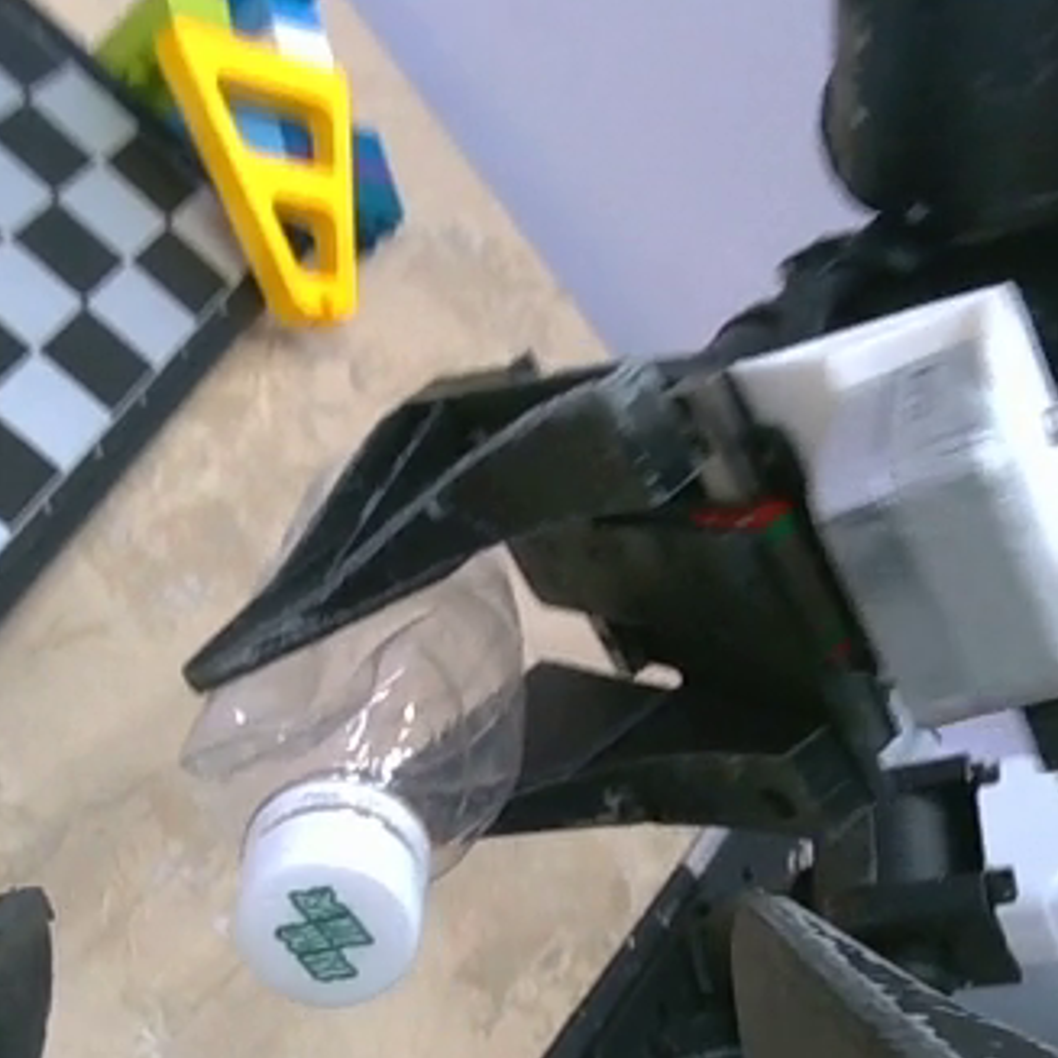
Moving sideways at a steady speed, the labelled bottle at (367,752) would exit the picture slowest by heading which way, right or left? Right
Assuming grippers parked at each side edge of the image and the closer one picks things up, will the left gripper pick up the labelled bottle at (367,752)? Yes
